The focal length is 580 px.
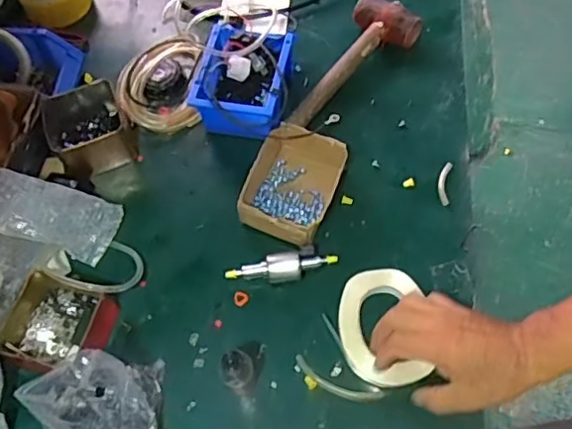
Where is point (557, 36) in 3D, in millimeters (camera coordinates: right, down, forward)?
(899, -590, 1876)

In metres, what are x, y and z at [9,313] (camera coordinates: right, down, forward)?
(-0.322, 0.115, 0.686)

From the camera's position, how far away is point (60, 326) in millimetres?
687

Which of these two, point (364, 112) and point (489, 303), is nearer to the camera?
point (364, 112)

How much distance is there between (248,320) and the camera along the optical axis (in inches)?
27.06

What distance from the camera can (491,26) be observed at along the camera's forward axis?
1847 mm

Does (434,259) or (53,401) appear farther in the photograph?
(434,259)

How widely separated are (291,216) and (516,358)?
1.059 feet

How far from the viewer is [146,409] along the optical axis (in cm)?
62.3

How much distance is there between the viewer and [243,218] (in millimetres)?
719

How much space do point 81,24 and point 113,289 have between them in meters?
0.48

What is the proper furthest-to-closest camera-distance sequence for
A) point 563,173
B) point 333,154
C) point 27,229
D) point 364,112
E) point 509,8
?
point 509,8, point 563,173, point 364,112, point 333,154, point 27,229

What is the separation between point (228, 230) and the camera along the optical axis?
2.417 ft

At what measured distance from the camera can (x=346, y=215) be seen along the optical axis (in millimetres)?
738

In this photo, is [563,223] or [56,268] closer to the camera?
[56,268]

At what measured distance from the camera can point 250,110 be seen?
73.3 cm

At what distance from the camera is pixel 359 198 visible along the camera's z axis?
29.45 inches

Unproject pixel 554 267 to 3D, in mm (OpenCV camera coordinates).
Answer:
(683, 133, 1474)

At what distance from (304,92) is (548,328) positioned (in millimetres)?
467

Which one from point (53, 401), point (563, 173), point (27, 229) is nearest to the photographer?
point (53, 401)

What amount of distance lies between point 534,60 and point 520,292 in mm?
804

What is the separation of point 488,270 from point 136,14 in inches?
40.94

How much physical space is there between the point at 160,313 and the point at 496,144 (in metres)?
1.28
